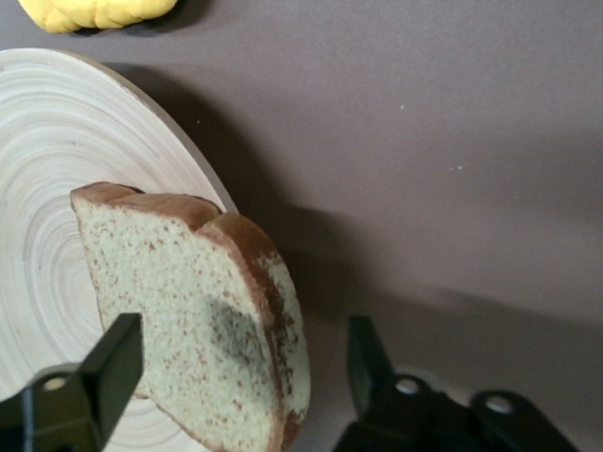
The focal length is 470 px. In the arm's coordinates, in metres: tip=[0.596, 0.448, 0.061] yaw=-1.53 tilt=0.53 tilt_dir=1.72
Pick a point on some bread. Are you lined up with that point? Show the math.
Bread: at (207, 282)
Where the gripper would land: (247, 334)
Gap right in the picture ≈ -0.018 m
Gap up in the picture ≈ 0.015 m
Picture right, in the arm's axes = (cos(yaw), sin(yaw)) = (cos(-1.53), sin(-1.53)) = (0.041, -0.999)
Picture up, in the arm's axes = (-sin(yaw), cos(yaw)) = (0.999, 0.041)
Move = gap right × picture right + gap up × picture up = -0.018 × (0.041, -0.999) + 0.015 × (0.999, 0.041) = (0.014, 0.019) m
Target = tip + move = (0.596, 0.448) + (0.014, 0.019) = (0.610, 0.467) m
Distance to move = √(0.014² + 0.019²) = 0.024 m
Lined up (within 0.02 m)? 0.024 ≥ 0.02, so no
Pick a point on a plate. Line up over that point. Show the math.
Plate: at (32, 125)
Where the gripper would land: (247, 334)
Gap right in the picture ≈ -0.162 m
Gap up in the picture ≈ 0.066 m
Picture right, in the arm's axes = (cos(yaw), sin(yaw)) = (cos(-1.53), sin(-1.53)) = (0.041, -0.999)
Picture up, in the arm's axes = (-sin(yaw), cos(yaw)) = (0.999, 0.041)
Move = gap right × picture right + gap up × picture up = -0.162 × (0.041, -0.999) + 0.066 × (0.999, 0.041) = (0.059, 0.165) m
Target = tip + move = (0.596, 0.448) + (0.059, 0.165) = (0.655, 0.613) m
Distance to move = √(0.059² + 0.165²) = 0.175 m
Lined up to begin with (within 0.02 m)? 0.175 ≥ 0.02, so no
